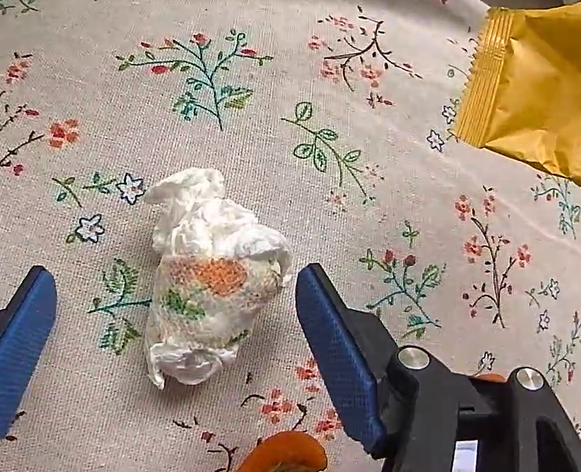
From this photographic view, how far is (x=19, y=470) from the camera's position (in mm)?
97

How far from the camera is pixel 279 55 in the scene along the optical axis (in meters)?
0.159

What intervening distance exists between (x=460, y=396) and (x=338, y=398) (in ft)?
0.092

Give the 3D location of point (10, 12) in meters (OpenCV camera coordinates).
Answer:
(-0.104, -0.085, 0.123)

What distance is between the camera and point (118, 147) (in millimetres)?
128

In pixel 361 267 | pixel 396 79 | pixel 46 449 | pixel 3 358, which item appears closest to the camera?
pixel 3 358

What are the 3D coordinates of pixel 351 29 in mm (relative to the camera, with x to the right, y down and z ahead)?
(31, -90, 178)

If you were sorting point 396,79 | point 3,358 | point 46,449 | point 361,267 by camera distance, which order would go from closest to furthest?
point 3,358 < point 46,449 < point 361,267 < point 396,79

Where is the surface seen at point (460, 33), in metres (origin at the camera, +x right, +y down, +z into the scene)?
(0.102, -0.106, 0.212)

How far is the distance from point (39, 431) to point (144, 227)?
7.1 centimetres

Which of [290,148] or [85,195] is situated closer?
[85,195]

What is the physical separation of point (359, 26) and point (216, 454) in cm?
17.9

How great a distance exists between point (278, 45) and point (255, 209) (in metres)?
0.070

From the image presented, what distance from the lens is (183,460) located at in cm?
11.6

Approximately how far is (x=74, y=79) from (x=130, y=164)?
0.125 feet

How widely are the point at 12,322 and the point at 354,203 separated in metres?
0.116

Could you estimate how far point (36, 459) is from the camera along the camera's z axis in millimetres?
99

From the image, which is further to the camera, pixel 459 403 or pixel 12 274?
pixel 12 274

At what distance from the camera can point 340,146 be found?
159 mm

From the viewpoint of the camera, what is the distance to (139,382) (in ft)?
0.382

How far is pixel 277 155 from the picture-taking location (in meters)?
0.148

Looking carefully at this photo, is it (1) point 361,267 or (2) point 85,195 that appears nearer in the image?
(2) point 85,195

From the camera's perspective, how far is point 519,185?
0.633 ft
